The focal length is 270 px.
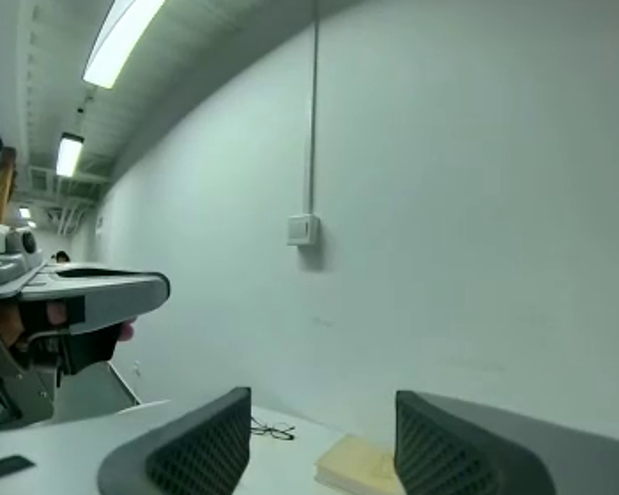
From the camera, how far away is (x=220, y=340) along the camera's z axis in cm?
107.9

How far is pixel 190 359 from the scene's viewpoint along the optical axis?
4.074 ft

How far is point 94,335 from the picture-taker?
0.17 m

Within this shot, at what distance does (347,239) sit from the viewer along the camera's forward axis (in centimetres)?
73.6

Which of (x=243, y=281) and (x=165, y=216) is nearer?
(x=243, y=281)

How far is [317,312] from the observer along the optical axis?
0.78 meters

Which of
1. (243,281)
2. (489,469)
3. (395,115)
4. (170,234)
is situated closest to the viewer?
(489,469)

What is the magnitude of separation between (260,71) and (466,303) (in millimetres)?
1226

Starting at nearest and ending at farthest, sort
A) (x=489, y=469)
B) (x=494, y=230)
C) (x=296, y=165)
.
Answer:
(x=489, y=469)
(x=494, y=230)
(x=296, y=165)

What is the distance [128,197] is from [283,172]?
211.5cm

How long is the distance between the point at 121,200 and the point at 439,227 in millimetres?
2952

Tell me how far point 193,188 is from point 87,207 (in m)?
4.38

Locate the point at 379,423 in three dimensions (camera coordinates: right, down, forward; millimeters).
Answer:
(183, 464, 612)

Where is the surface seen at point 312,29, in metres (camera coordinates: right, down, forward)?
(0.007, -0.888, 0.916)

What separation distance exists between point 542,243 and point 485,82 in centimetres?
40.8

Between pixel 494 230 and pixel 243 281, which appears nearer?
pixel 494 230

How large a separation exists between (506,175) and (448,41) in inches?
16.76

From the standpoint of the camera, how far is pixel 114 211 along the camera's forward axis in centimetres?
262.9

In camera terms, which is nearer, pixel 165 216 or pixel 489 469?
pixel 489 469

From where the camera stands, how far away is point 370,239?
27.27 inches

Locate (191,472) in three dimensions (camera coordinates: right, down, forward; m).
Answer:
(-0.037, 0.070, 0.064)

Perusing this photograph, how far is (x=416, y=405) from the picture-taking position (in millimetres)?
88

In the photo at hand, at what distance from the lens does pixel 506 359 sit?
0.46 meters
